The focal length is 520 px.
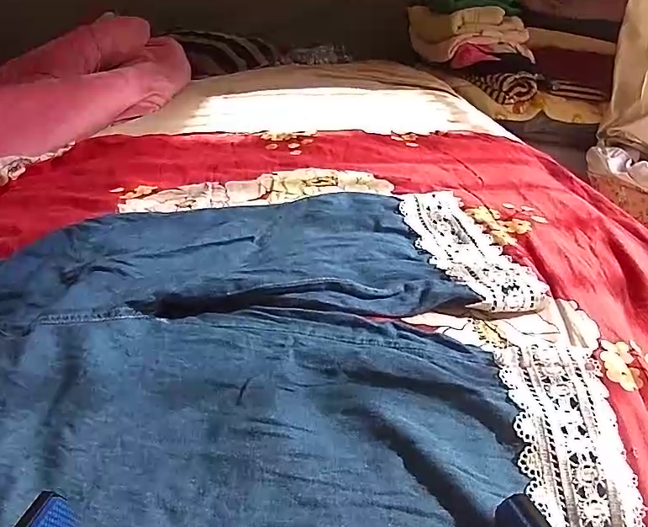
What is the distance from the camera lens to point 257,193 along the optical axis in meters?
0.544

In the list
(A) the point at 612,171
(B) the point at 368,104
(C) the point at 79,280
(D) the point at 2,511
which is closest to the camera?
(D) the point at 2,511

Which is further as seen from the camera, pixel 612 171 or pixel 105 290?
pixel 612 171

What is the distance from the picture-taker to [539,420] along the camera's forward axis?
255 millimetres

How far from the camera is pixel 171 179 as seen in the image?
0.625m

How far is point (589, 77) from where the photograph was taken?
64.21 inches

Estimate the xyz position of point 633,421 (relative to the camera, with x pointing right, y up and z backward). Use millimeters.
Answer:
(186, -84, -257)

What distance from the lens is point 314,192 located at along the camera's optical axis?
1.805 ft

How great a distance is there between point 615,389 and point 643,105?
1623 millimetres

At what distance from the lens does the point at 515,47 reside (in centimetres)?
163.5

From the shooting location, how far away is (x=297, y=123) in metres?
0.905

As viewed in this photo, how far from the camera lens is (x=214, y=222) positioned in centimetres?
45.9

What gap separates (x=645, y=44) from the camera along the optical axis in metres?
1.455

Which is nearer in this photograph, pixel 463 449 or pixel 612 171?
pixel 463 449

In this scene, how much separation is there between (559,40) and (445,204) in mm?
1564

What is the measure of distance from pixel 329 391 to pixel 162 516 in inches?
4.48

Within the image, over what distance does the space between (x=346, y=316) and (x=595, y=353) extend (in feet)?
0.566

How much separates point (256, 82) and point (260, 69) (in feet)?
1.276

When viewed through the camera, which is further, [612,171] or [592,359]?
[612,171]

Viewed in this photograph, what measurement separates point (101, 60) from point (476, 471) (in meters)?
1.572

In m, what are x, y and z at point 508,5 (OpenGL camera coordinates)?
(0.692, 0.991, -1.689)

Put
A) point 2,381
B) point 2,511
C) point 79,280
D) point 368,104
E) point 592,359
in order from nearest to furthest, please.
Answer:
point 2,511 < point 2,381 < point 592,359 < point 79,280 < point 368,104

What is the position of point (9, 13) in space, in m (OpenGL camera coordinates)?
(-1.404, 1.251, -1.889)
